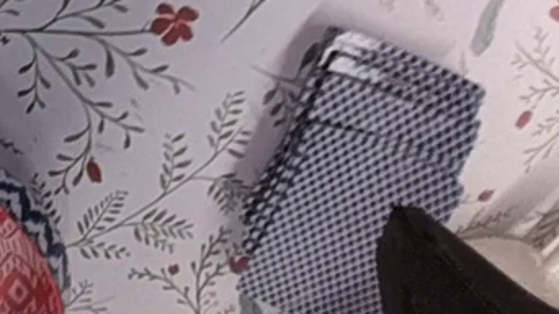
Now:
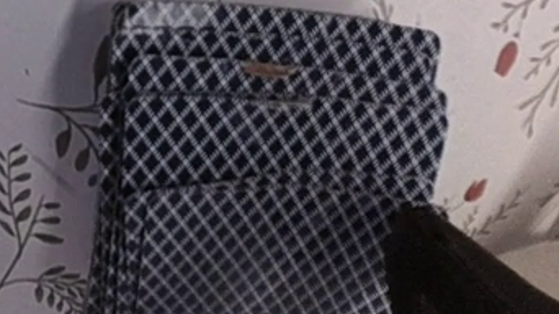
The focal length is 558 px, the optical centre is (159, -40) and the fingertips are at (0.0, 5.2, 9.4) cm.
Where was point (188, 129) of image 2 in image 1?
[349, 99]
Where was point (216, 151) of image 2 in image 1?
[359, 115]
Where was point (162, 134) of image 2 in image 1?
[336, 98]
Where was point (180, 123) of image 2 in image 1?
[346, 95]
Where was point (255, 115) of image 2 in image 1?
[383, 102]
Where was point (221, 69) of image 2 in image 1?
[374, 74]
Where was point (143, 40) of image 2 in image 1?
[341, 48]
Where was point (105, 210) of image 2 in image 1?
[291, 132]
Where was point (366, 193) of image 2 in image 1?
[426, 163]
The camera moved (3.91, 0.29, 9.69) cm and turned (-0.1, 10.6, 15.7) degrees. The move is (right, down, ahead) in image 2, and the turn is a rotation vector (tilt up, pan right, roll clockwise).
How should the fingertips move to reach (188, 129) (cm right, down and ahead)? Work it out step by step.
Same point in image 1: (349, 99)
Lens distortion: too large to triangulate
Depth ≈ 9.8 cm
Right of the camera = (x − centre x) × depth / focal length = (188 − 159) × 9.8 / 558 = 0.5 cm
Down from the camera = (y − centre y) × depth / focal length = (129 − (-40)) × 9.8 / 558 = 3.0 cm
From the fingertips = (right, down, depth) − fingertips = (0.5, 3.0, 9.8) − (0.0, 5.2, 9.4) = (0.5, -2.2, 0.4) cm
Would the fingertips close on that exact spot? maybe
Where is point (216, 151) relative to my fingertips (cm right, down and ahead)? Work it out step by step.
Same point in image 1: (359, 115)
Lens distortion: large, but it mostly cancels out here
Corrected for the turn = (359, 115) rotated by (0.1, -10.6, -15.7) degrees = (282, 63)
Disparity in y = 63 − 151 = -88 px
Pixels from centre = 63 − (-40) = 103 px
Depth = (focal length × move down − pixels from centre × move ahead) / disparity = (558 × 0.29 − 103 × 9.69) / (-88) = (161.82 − 998.07) / (-88) = -836.25 / (-88) = 9.5 cm
Right of the camera ≈ 1.0 cm
Down from the camera ≈ 3.4 cm
From the fingertips = (right, down, depth) − fingertips = (1.0, 3.4, 9.5) − (0.0, 5.2, 9.4) = (1.0, -1.8, 0.1) cm
Would the fingertips close on that exact spot? maybe
